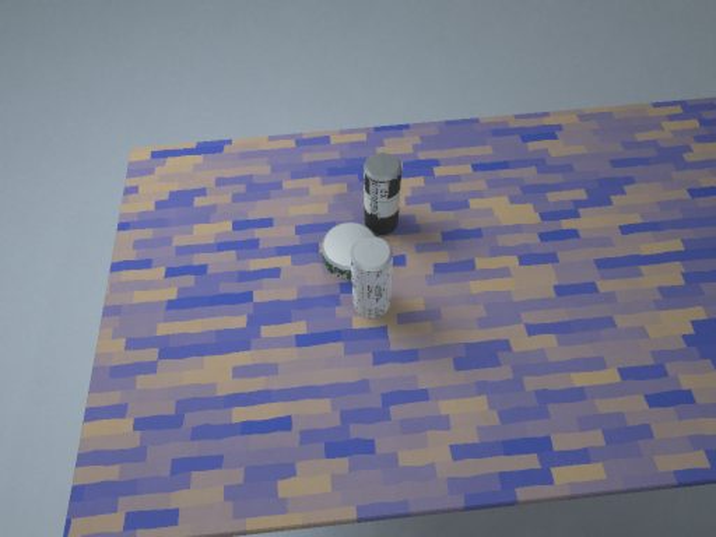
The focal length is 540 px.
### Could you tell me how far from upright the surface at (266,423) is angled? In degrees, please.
90

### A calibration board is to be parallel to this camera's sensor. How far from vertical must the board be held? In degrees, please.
58

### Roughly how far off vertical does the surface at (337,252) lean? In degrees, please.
90

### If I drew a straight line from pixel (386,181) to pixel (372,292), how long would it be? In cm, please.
16

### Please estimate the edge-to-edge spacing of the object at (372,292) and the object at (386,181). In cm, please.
9

